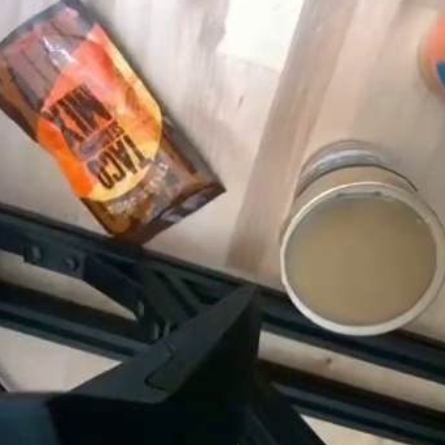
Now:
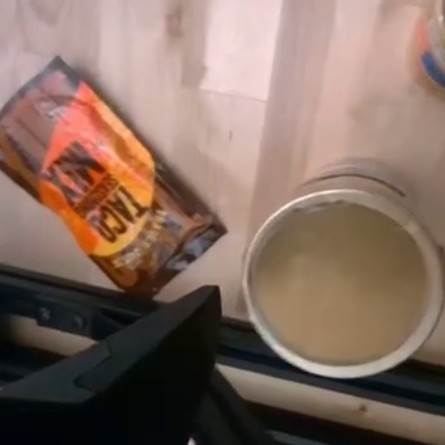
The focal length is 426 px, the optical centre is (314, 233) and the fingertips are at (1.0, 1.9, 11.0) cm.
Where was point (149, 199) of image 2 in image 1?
[154, 152]
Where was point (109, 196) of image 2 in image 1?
[112, 144]
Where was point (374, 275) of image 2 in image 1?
[393, 256]
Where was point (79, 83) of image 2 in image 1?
[93, 24]
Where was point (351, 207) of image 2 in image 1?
[386, 199]
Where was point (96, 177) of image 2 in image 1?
[101, 123]
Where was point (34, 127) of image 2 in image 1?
[39, 62]
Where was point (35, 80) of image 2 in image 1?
[46, 13]
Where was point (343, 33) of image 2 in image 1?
[363, 20]
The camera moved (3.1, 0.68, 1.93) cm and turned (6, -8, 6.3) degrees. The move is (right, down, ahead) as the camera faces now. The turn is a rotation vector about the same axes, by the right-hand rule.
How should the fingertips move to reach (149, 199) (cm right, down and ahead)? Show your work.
Same point in image 1: (154, 152)
Lens distortion: small
Corrected for the turn = (154, 152) rotated by (-6, 8, -6.3) degrees = (215, 214)
Disparity in x = 215 - 149 = 66 px
Pixels from centre = 215 - 314 = -99 px
Depth = (focal length * move right - pixels from centre * move ahead) / disparity = (426 * 3.1 - (-99) * 1.93) / 66 = (1320.6 - (-191.07)) / 66 = 1511.67 / 66 = 22.9 cm
Right of the camera = (x - centre x) * depth / focal length = (149 - 314) * 22.9 / 426 = -8.9 cm
Down from the camera = (y - centre y) * depth / focal length = (199 - 233) * 22.9 / 426 = -1.8 cm
Offset = (right, down, depth) - fingertips = (-8.9, -1.8, 22.9) - (1.0, 1.9, 11.0) = (-9.9, -3.7, 11.9) cm
Between the fingers? no
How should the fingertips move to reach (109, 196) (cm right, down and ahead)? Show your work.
Same point in image 1: (112, 144)
Lens distortion: small
Corrected for the turn = (112, 144) rotated by (-6, 8, -6.3) degrees = (177, 211)
Disparity in x = 177 - 109 = 68 px
Pixels from centre = 177 - 314 = -137 px
Depth = (focal length * move right - pixels from centre * move ahead) / disparity = (426 * 3.1 - (-137) * 1.93) / 68 = (1320.6 - (-264.41)) / 68 = 1585.01 / 68 = 23.3 cm
Right of the camera = (x - centre x) * depth / focal length = (109 - 314) * 23.3 / 426 = -11.2 cm
Down from the camera = (y - centre y) * depth / focal length = (196 - 233) * 23.3 / 426 = -2.0 cm
Offset = (right, down, depth) - fingertips = (-11.2, -2.0, 23.3) - (1.0, 1.9, 11.0) = (-12.2, -3.9, 12.3) cm
Between the fingers? no
